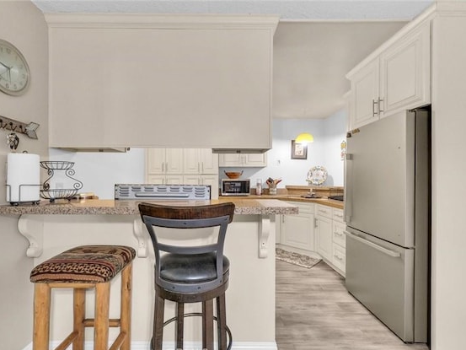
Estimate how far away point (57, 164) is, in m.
1.82
